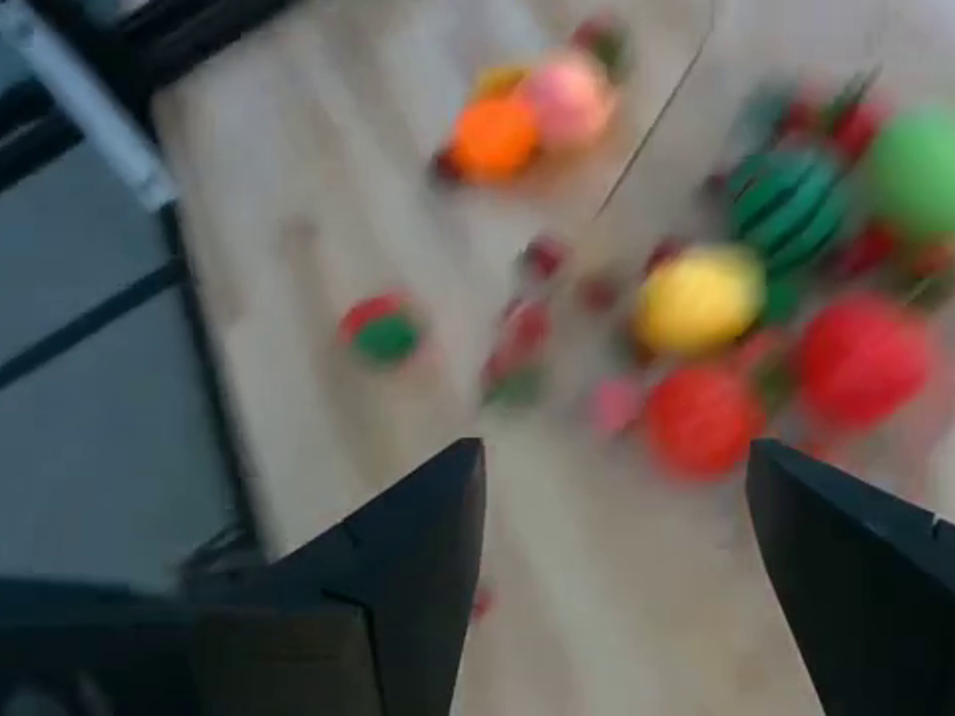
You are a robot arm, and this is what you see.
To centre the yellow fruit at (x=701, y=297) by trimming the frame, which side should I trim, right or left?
left

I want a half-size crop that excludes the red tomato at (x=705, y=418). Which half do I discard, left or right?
right

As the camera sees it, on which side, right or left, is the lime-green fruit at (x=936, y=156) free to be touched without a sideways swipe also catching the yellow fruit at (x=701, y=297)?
right

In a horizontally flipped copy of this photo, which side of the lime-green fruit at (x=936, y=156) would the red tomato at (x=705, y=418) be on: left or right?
right

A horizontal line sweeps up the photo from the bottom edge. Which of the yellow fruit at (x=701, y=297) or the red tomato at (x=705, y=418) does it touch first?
the red tomato

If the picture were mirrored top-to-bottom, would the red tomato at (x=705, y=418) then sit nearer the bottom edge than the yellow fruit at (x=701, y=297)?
no

